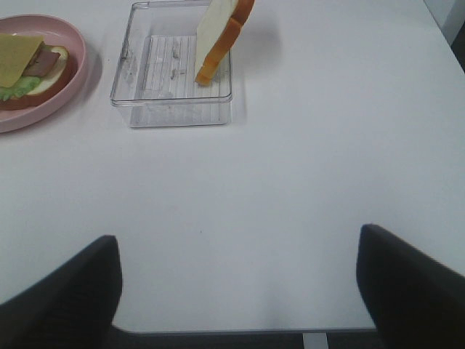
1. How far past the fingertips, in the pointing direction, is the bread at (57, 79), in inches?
Something like 14.1 inches.
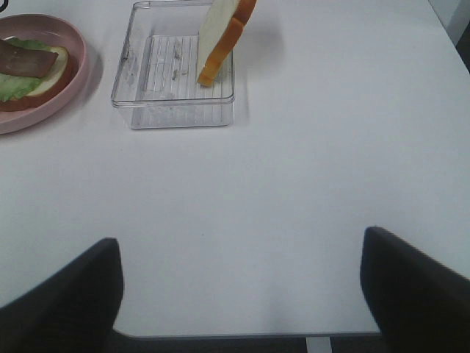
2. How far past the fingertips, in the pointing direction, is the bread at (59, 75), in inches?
Something like 14.3 inches.
